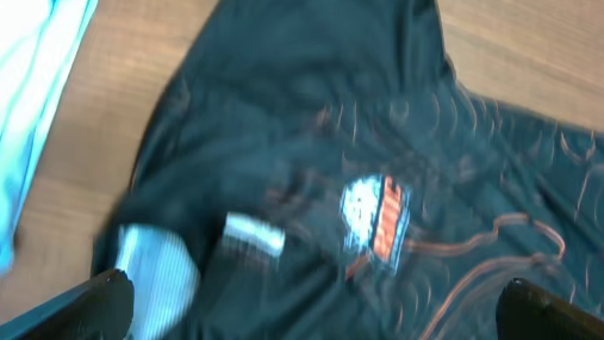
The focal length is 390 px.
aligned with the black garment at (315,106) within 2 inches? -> Yes.
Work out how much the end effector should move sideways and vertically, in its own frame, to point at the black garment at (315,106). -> 0.002 metres to the left, 0.027 metres down.
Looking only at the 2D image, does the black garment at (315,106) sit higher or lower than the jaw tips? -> Higher.
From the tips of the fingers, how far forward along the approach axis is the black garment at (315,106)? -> 0.216 metres.
